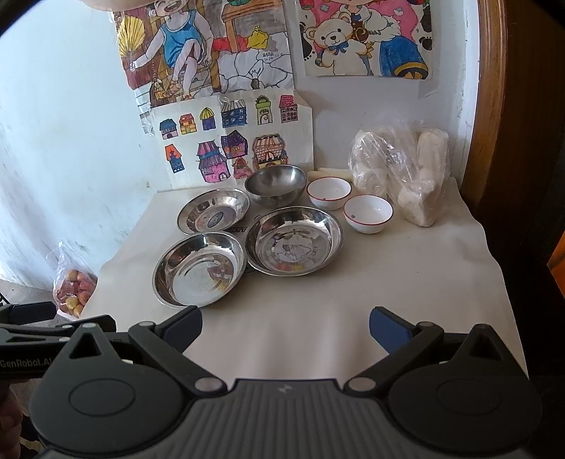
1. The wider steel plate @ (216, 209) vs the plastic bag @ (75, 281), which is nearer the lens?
The wider steel plate
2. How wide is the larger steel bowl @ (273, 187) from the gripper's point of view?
Around 12.0 cm
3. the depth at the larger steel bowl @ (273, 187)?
Around 53.6 cm
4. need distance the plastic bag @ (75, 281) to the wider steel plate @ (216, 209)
Around 101.2 cm
